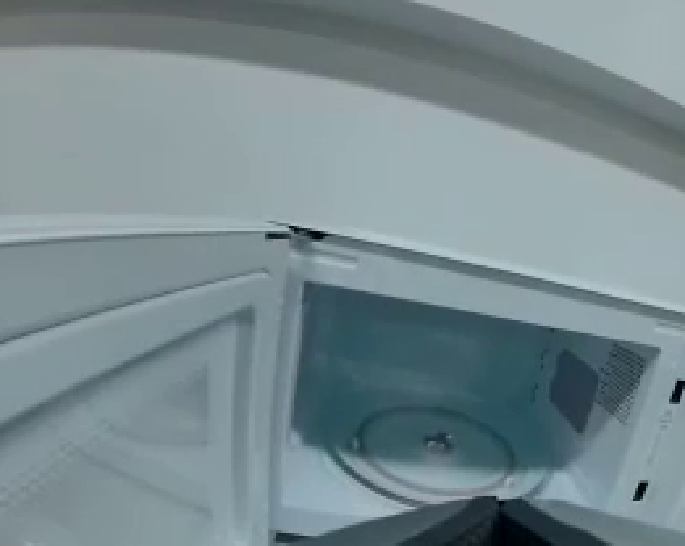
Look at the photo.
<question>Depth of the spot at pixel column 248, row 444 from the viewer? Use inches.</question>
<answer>9.3 inches.</answer>
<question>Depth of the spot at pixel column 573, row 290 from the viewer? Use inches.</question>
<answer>9.6 inches.</answer>
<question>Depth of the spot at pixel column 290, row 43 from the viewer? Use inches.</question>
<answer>37.4 inches.</answer>
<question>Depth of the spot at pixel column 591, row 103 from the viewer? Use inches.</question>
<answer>33.5 inches.</answer>
